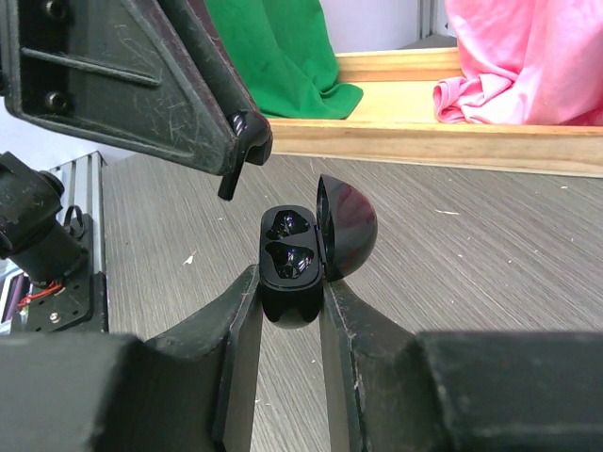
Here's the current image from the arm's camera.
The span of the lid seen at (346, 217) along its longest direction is 1.2 in.
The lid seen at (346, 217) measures 0.7 in across.
